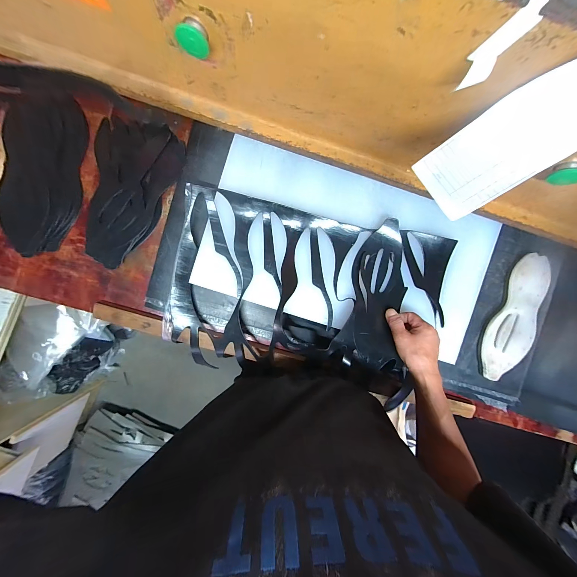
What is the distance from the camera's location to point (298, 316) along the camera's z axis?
0.529 metres

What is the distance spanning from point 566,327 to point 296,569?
2.536 feet

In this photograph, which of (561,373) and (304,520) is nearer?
(304,520)

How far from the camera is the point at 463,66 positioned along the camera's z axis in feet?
0.824

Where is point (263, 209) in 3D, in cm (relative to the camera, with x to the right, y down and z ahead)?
(-5.0, -15.8, 49.7)

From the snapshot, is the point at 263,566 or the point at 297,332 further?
the point at 297,332

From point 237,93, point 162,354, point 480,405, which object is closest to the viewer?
point 237,93

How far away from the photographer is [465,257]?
542 millimetres

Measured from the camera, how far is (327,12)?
241 mm

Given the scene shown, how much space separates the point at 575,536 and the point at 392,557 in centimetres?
214.2

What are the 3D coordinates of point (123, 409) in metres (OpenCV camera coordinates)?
(-0.886, 0.651, 1.332)

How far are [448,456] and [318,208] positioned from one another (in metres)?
0.488

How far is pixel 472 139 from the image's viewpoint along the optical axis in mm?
290

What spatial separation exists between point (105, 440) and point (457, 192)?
5.467 feet

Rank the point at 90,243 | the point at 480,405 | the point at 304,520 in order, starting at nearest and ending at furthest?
the point at 304,520, the point at 90,243, the point at 480,405

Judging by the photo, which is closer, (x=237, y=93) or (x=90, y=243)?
(x=237, y=93)

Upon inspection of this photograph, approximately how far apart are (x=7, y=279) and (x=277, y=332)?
0.573 meters

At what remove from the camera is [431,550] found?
192 millimetres

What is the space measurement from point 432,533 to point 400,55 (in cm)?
44.8

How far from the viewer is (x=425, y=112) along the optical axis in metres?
0.323

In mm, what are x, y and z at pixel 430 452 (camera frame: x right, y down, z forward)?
(233, 269, 407)

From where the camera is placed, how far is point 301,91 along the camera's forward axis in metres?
0.347

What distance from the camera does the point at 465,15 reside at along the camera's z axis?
0.212 metres
